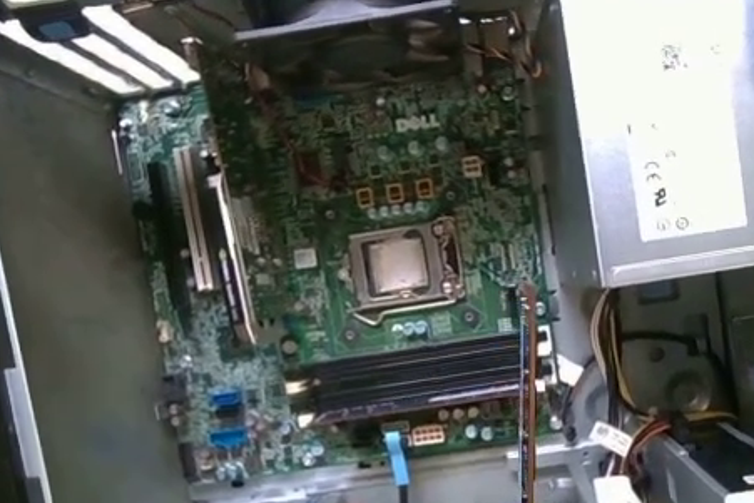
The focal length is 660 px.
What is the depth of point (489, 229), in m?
0.403
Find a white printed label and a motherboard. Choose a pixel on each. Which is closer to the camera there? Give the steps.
White printed label: at (681, 136), depth: about 26.0 cm
Motherboard: at (343, 244), depth: about 40.6 cm
Compare the depths: 26.0 < 40.6
Closer to the camera: white printed label
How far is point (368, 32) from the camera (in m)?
0.276
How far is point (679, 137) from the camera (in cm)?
26.0
